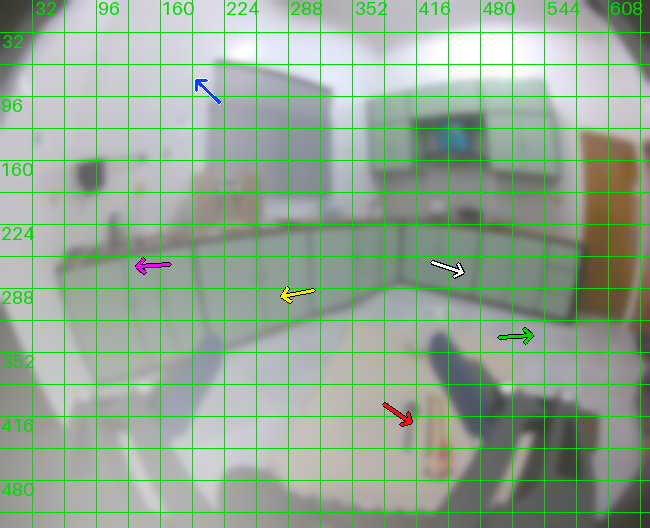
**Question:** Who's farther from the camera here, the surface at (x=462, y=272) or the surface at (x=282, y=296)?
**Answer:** the surface at (x=462, y=272)

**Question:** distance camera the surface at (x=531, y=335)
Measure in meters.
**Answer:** approximately 1.53 meters

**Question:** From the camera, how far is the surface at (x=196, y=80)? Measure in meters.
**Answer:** approximately 1.45 meters

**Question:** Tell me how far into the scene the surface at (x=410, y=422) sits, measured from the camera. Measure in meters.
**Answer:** approximately 0.45 meters

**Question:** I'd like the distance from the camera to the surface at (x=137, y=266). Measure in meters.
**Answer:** approximately 1.10 meters

